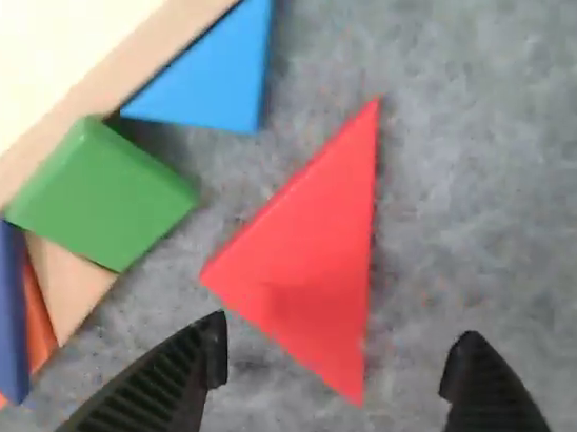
How far away does the red triangle sit from the point where this was shot?
5.5 inches
how wide would u say the green square is
1.4 inches
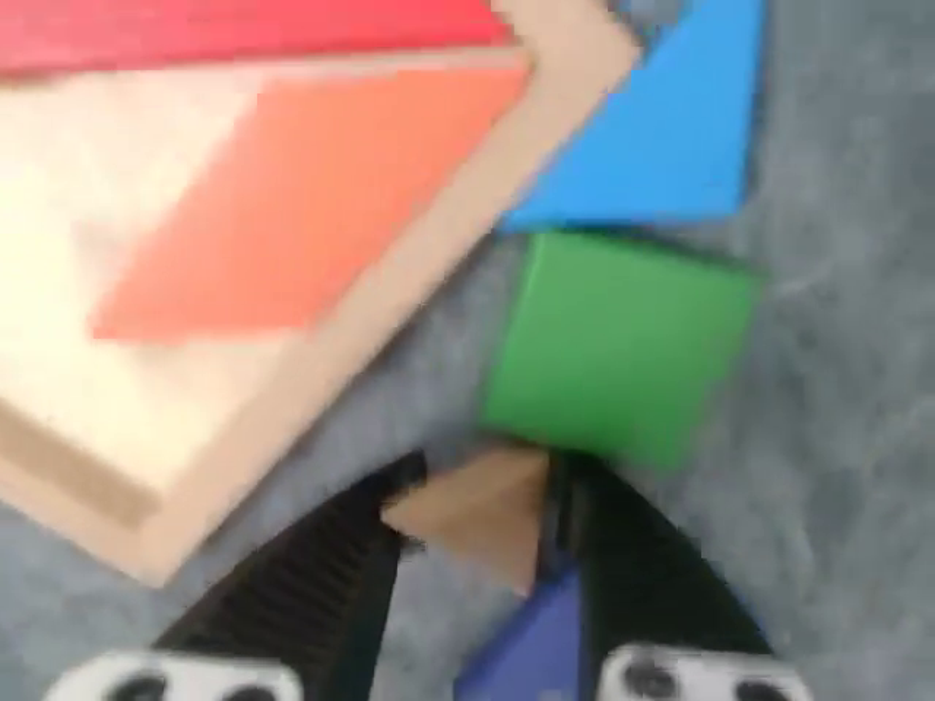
How far away does the blue triangle @ 658,123 sit from the point where this was shot?
3.6 inches
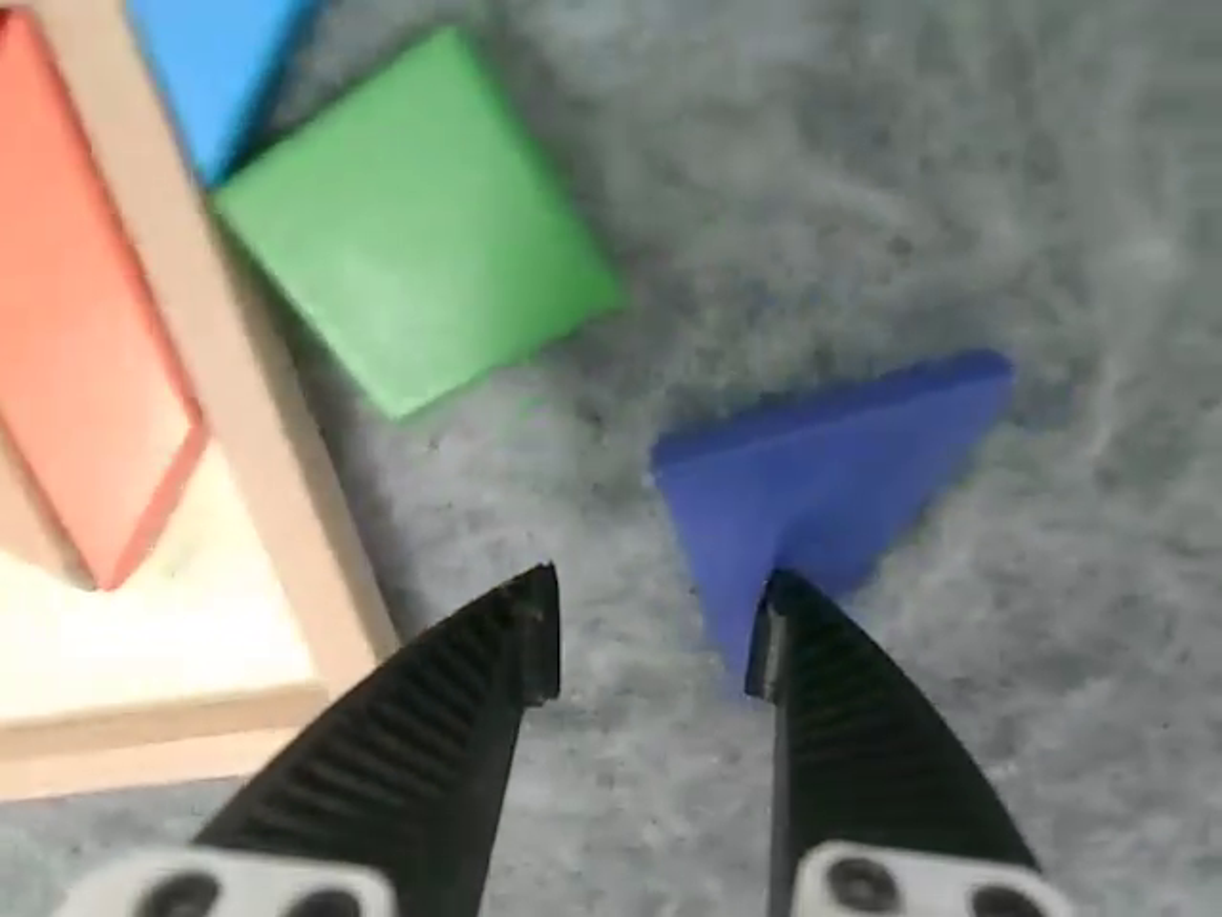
How far away does the dark blue triangle sit from the point where this was shot?
4.7 inches
